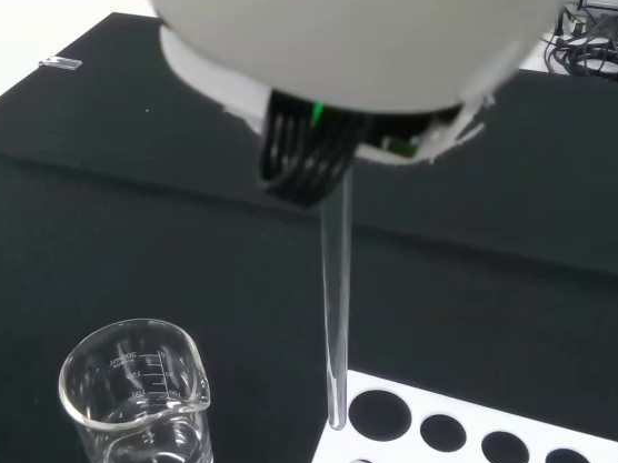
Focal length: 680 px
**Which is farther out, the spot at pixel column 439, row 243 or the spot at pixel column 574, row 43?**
spot at pixel column 574, row 43

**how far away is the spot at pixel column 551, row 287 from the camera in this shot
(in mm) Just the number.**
524

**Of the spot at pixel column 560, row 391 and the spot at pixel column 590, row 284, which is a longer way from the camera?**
spot at pixel column 590, row 284

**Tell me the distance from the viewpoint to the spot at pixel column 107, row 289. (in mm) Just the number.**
520

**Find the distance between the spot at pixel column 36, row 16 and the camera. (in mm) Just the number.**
918

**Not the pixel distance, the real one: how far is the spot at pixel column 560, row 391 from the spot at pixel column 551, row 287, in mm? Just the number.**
100

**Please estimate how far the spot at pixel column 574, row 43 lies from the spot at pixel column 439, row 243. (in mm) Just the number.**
2482

